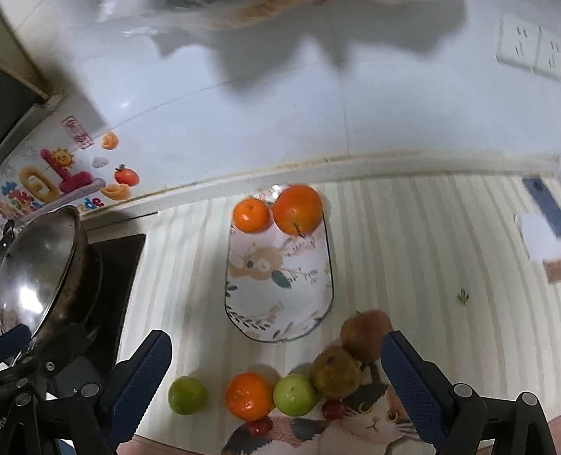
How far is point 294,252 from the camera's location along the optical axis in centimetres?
42.3

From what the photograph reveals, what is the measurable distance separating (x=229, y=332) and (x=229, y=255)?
0.120 m

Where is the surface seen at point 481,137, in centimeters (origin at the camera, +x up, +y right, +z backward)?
(18.1, 37.5, -38.7)

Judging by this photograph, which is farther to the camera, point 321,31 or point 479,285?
point 479,285

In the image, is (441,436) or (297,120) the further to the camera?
(297,120)

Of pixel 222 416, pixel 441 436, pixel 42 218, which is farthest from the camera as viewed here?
pixel 42 218

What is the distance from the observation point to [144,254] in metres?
0.511

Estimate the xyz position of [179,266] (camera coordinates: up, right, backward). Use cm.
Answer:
(-6.9, -18.5, -46.9)

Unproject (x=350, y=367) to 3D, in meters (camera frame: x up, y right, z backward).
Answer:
(-0.153, 0.079, -0.265)

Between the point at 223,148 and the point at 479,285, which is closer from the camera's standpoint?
the point at 479,285

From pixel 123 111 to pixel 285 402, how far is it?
0.494 meters

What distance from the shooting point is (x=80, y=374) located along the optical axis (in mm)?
373

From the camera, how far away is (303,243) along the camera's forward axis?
1.400ft

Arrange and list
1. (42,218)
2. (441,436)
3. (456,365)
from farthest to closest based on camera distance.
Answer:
(42,218)
(456,365)
(441,436)

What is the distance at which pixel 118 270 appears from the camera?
0.501 metres

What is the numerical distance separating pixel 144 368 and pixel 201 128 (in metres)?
0.412

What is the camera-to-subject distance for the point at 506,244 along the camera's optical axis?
34.4cm

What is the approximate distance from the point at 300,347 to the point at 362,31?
0.437 metres

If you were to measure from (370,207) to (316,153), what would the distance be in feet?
0.433

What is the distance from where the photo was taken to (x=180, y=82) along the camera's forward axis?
0.344 meters

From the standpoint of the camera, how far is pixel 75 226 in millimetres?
389

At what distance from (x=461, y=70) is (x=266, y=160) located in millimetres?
376

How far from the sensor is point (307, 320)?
34.4 centimetres
